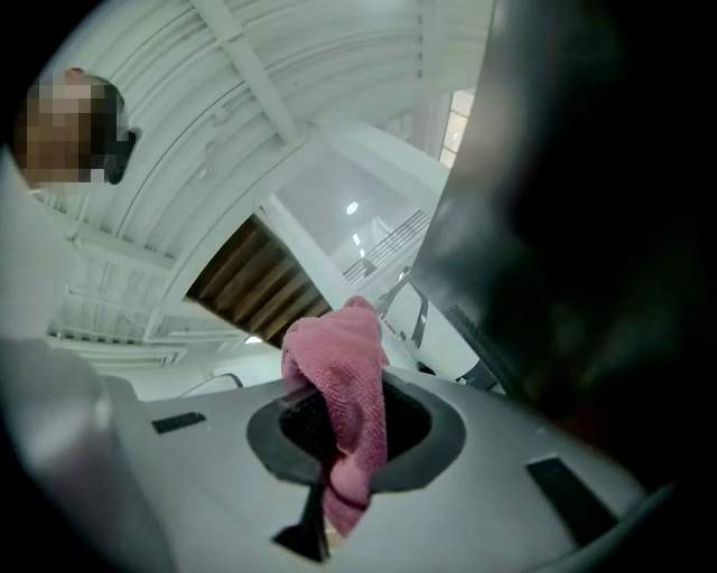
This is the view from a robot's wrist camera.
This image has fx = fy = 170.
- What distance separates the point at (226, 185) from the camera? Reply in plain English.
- The distance from the camera to the point at (226, 185) is 47.4 inches.
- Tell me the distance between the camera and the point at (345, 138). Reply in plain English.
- In camera coordinates, the point at (345, 138) has a depth of 43.2 inches.
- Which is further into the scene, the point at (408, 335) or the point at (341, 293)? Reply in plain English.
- In terms of distance to the camera, between the point at (408, 335) and the point at (341, 293) the larger belongs to the point at (408, 335).
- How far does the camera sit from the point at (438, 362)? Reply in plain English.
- The estimated depth of the point at (438, 362) from the camera is 42.7 inches.
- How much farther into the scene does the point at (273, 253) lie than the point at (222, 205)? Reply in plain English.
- How much farther the point at (273, 253) is than the point at (222, 205) from the camera: 27.5 inches.
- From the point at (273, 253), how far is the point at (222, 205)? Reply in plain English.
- The distance separating the point at (273, 253) and the point at (222, 205) is roughly 31.5 inches.
